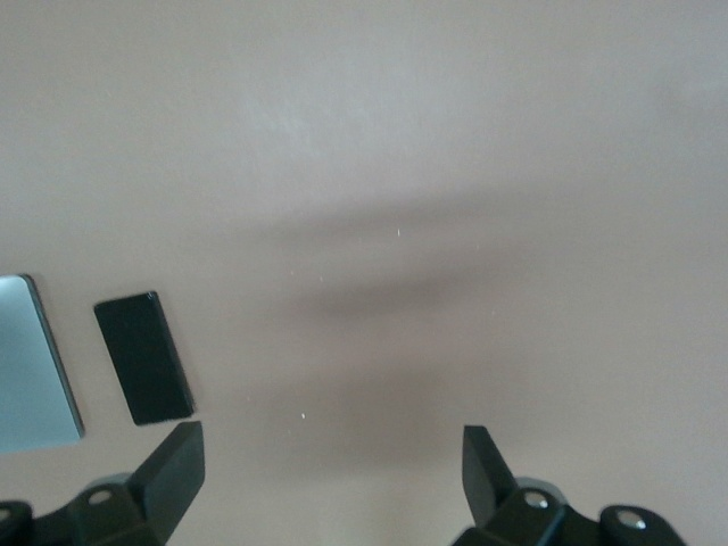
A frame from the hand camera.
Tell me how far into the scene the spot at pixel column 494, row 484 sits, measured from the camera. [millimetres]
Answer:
114 millimetres.
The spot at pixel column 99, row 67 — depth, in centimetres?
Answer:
43.9 centimetres.
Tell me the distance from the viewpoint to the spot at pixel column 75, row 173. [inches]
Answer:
18.2 inches.
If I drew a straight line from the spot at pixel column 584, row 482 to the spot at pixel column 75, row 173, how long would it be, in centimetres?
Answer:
71.2 centimetres.
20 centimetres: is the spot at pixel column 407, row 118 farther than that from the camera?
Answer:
Yes.
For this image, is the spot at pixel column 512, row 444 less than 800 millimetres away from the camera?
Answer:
Yes.
